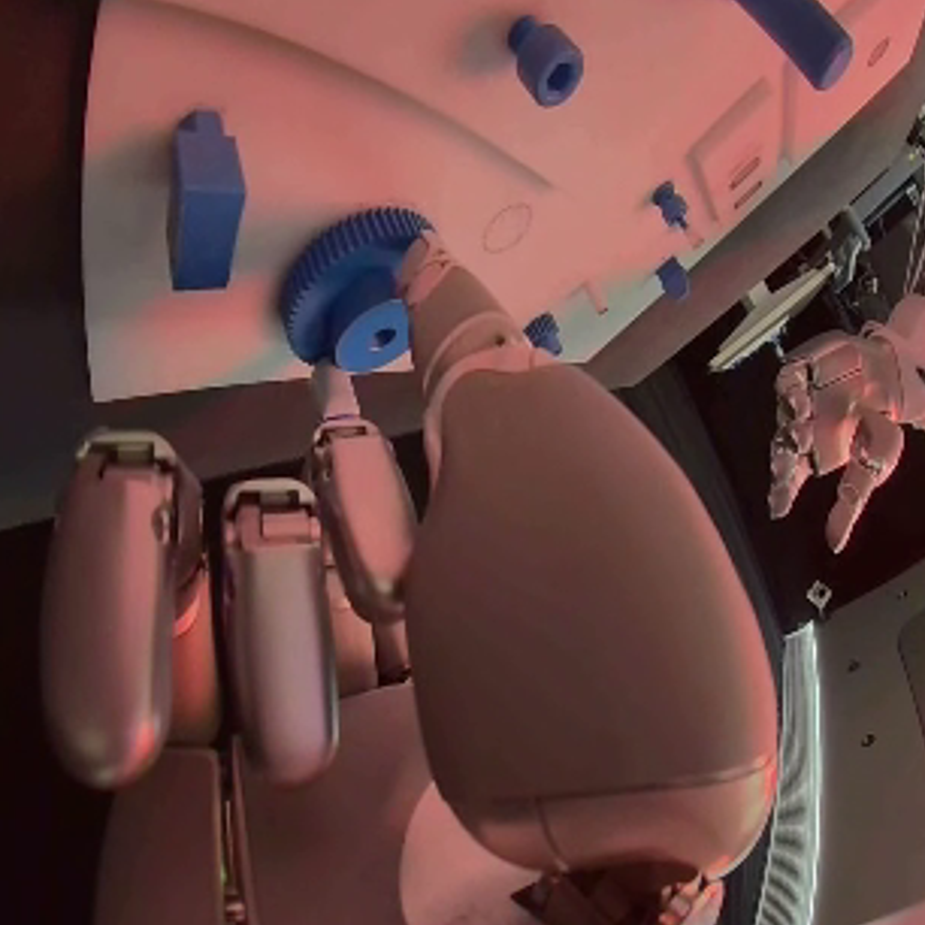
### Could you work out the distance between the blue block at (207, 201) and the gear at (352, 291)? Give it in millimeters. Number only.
62

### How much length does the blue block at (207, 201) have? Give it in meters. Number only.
0.031

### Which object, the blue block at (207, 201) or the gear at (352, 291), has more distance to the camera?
gear

